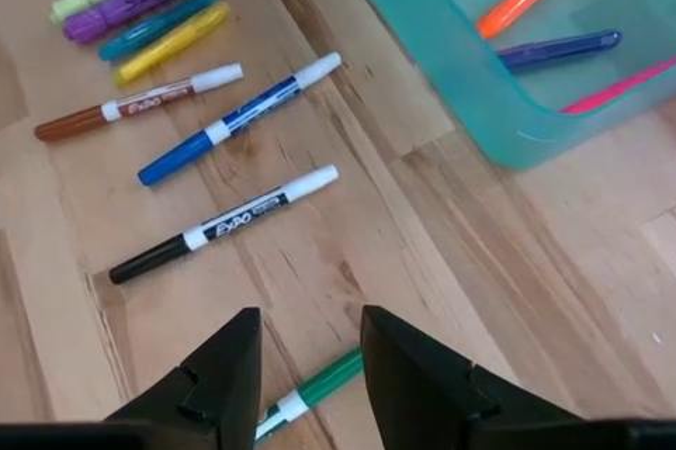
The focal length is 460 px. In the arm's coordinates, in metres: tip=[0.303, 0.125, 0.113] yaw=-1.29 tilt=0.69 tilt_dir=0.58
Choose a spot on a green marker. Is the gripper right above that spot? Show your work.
Green marker: pixel (315, 390)
Where the gripper would land: (353, 355)
Offset right in the image ≈ -0.018 m
Offset up in the image ≈ -0.017 m
Image right, in the arm's axes = (cos(yaw), sin(yaw)) = (cos(-1.29), sin(-1.29)) = (0.277, -0.961)
Image up, in the arm's axes = (-sin(yaw), cos(yaw)) = (0.961, 0.277)
Move = offset right · image right + offset up · image up = -0.018 · (0.277, -0.961) + (-0.017) · (0.961, 0.277) = (-0.021, 0.013) m
Target = tip + move = (0.303, 0.125) + (-0.021, 0.013) = (0.282, 0.138) m
Distance to move = √((-0.021)² + 0.013²) = 0.025 m
Lined up (within 0.02 m)? 0.025 ≥ 0.02, so no
